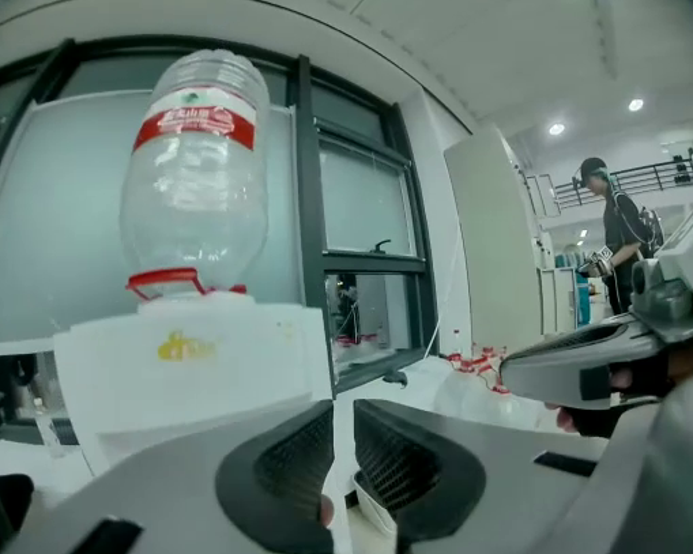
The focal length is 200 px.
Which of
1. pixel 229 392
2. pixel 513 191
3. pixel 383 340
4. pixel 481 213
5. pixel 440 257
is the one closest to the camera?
pixel 229 392

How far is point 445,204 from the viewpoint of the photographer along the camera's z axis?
1329 mm

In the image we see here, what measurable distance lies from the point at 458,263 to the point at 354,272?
0.695 m

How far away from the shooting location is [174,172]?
0.195 meters

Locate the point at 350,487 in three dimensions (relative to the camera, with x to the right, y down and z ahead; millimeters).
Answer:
(24, 773, 530)

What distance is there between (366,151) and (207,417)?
153.4 centimetres

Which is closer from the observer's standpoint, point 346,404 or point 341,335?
point 346,404

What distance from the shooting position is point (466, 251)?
1.218 meters

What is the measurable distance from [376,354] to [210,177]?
1465mm

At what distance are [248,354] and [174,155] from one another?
0.260 meters

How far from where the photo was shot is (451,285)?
4.158 ft

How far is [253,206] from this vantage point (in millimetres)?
286

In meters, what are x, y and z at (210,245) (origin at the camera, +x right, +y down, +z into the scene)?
(-0.171, -0.043, 0.231)

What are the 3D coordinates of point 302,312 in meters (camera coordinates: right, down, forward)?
(-0.049, 0.040, 0.226)

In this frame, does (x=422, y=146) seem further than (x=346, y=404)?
Yes

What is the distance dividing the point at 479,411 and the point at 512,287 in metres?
0.734

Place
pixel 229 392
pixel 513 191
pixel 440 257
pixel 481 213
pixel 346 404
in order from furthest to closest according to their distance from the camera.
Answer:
pixel 440 257 → pixel 481 213 → pixel 513 191 → pixel 346 404 → pixel 229 392

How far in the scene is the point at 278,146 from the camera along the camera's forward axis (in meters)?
0.972

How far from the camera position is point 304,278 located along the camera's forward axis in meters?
0.886

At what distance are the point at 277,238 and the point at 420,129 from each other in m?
1.467

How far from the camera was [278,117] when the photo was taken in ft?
3.255

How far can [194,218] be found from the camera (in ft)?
0.697

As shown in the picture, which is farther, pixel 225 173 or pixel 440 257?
pixel 440 257
